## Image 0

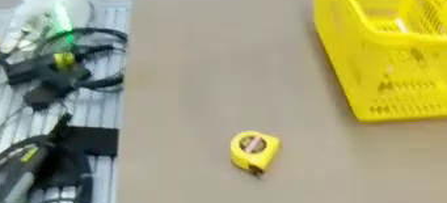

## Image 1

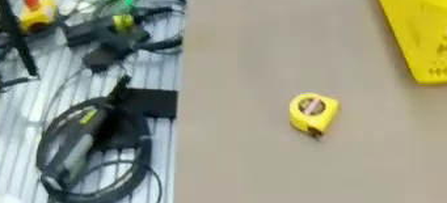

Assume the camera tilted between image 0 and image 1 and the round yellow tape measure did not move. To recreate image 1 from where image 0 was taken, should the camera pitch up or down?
down
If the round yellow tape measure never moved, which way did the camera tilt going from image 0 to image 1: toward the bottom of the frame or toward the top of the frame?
toward the bottom of the frame
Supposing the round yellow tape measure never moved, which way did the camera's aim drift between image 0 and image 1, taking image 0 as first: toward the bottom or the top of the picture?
the bottom
